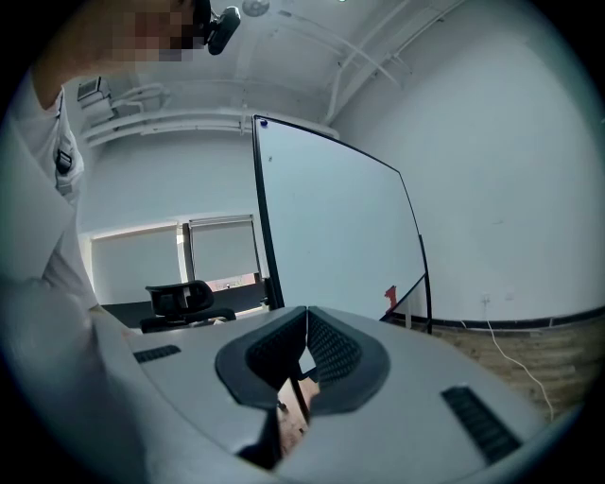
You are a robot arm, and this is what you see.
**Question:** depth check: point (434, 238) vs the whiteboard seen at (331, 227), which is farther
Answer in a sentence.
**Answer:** Of point (434, 238) and the whiteboard seen at (331, 227), the one farther from the camera is point (434, 238).

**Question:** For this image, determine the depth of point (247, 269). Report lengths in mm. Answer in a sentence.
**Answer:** Measured from the camera, point (247, 269) is 1511 millimetres away.

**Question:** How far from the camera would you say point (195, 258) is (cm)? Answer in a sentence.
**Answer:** The z-distance from the camera to point (195, 258) is 127.0 centimetres.

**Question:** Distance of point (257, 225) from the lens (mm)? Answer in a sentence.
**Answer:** Point (257, 225) is at a depth of 1587 millimetres.

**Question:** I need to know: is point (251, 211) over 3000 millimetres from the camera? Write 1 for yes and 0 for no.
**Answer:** 0

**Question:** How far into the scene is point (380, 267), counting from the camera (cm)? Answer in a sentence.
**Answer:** Point (380, 267) has a depth from the camera of 61.0 centimetres.

